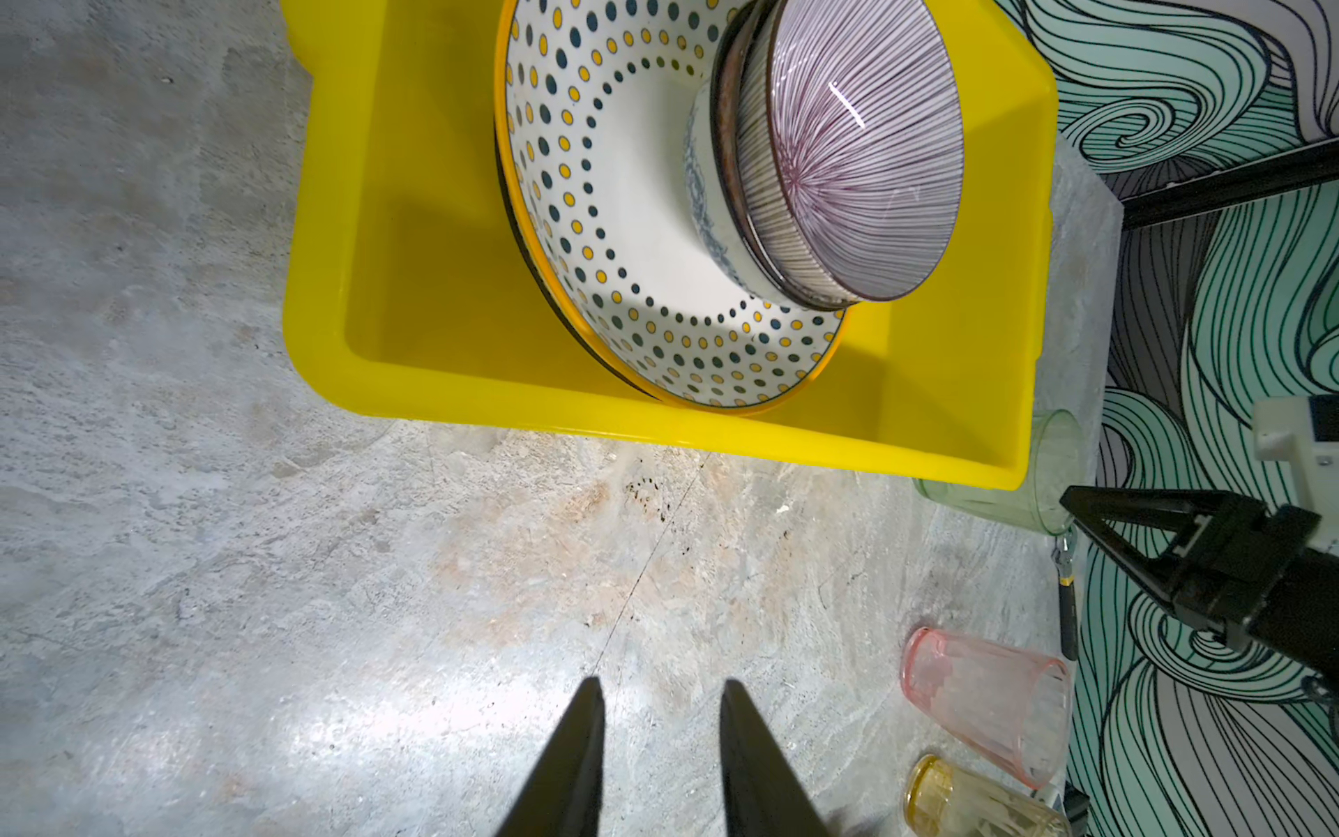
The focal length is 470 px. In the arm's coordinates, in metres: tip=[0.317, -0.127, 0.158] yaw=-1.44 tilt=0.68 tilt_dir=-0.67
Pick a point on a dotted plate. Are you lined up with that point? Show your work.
Dotted plate: at (616, 239)
Going straight down, the gripper lands at: (496, 542)
Error right in the picture ≈ 0.044 m
Error up in the picture ≈ 0.129 m
Picture right, in the arm's axes = (cos(yaw), sin(yaw)) = (cos(-1.44), sin(-1.44)) = (0.130, -0.991)
Picture up, in the arm's axes = (-sin(yaw), cos(yaw)) = (0.991, 0.130)
Move = error right * picture right + error up * picture up = 0.044 * (0.130, -0.991) + 0.129 * (0.991, 0.130) = (0.134, -0.027) m
Goal = tip + move = (0.317, -0.127) + (0.134, -0.027) = (0.451, -0.154) m
Distance to move = sqrt(0.134^2 + (-0.027)^2) = 0.137 m
Lined up (within 0.02 m)? 0.137 >= 0.02, so no
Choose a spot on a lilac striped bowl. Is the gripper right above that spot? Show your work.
Lilac striped bowl: at (848, 159)
Going straight down, the gripper lands at: (496, 542)
Error right in the picture ≈ 0.142 m
Error up in the picture ≈ 0.167 m
Picture right, in the arm's axes = (cos(yaw), sin(yaw)) = (cos(-1.44), sin(-1.44)) = (0.130, -0.991)
Picture up, in the arm's axes = (-sin(yaw), cos(yaw)) = (0.991, 0.130)
Move = error right * picture right + error up * picture up = 0.142 * (0.130, -0.991) + 0.167 * (0.991, 0.130) = (0.184, -0.119) m
Goal = tip + move = (0.317, -0.127) + (0.184, -0.119) = (0.501, -0.246) m
Distance to move = sqrt(0.184^2 + (-0.119)^2) = 0.219 m
Lined up (within 0.02 m)? 0.219 >= 0.02, so no
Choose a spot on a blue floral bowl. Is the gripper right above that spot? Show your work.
Blue floral bowl: at (713, 217)
Going straight down, the gripper lands at: (496, 542)
Error right in the picture ≈ 0.065 m
Error up in the picture ≈ 0.128 m
Picture right, in the arm's axes = (cos(yaw), sin(yaw)) = (cos(-1.44), sin(-1.44)) = (0.130, -0.991)
Picture up, in the arm's axes = (-sin(yaw), cos(yaw)) = (0.991, 0.130)
Move = error right * picture right + error up * picture up = 0.065 * (0.130, -0.991) + 0.128 * (0.991, 0.130) = (0.135, -0.048) m
Goal = tip + move = (0.317, -0.127) + (0.135, -0.048) = (0.452, -0.175) m
Distance to move = sqrt(0.135^2 + (-0.048)^2) = 0.143 m
Lined up (within 0.02 m)? 0.143 >= 0.02, so no
